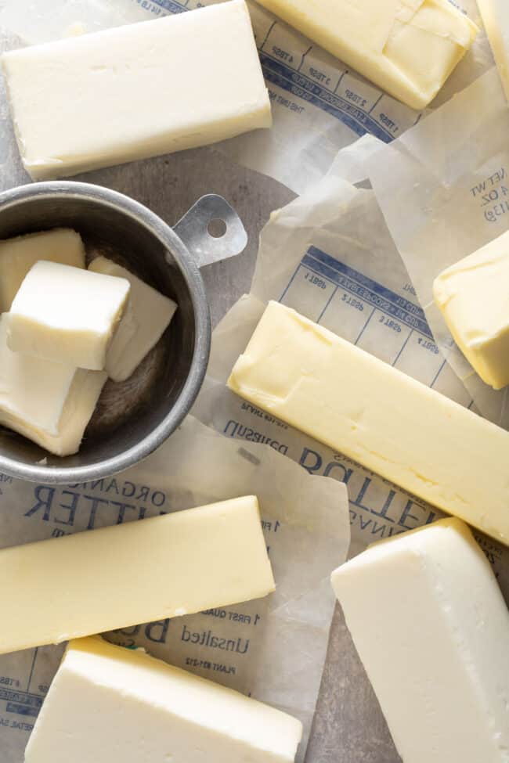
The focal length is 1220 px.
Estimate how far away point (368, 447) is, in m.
0.403
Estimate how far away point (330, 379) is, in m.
0.401
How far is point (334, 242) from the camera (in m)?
0.420
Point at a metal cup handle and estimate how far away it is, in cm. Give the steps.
Location: (211, 230)
Opposite edges: (191, 206), (233, 256)
Span in the image = √((233 - 191)² + (256 - 206)²) = 65 px
True span ≈ 2.1 cm
Depth = focal length × true span / span in the image = 1220 × 2.1 / 65 = 39.4 cm
